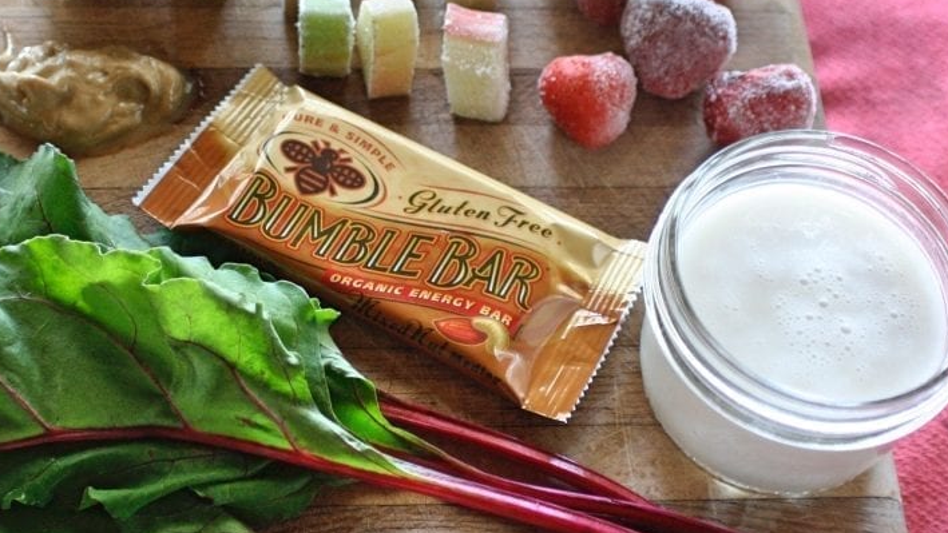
[request] Could you tell me whether the bar wrapper would fit into a gap 10 centimetres wide?
A: No
B: Yes
[reply] B
[request] Let me know the depth of the green rhubarb cube near (x=388, y=44).
A: 60.9 centimetres
B: 41.7 centimetres
[reply] A
